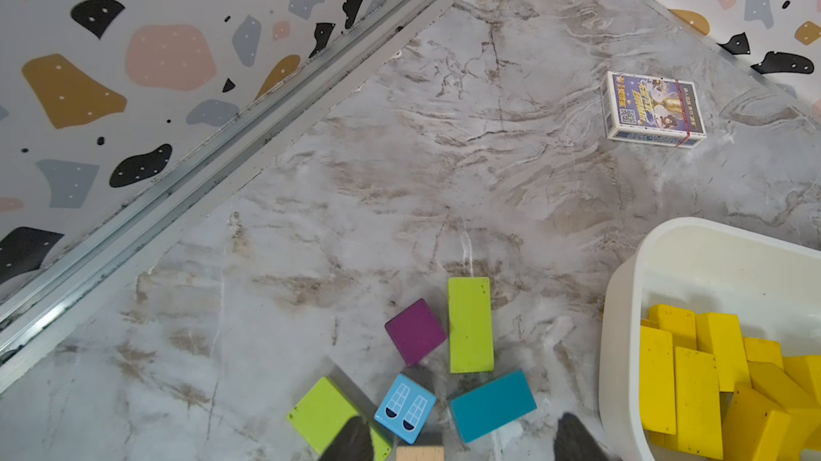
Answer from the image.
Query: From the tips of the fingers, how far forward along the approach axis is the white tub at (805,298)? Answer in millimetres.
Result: 170 mm
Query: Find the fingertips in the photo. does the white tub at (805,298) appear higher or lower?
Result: higher
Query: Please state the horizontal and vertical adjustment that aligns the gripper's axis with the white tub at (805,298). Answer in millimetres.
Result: 263 mm right, 90 mm down
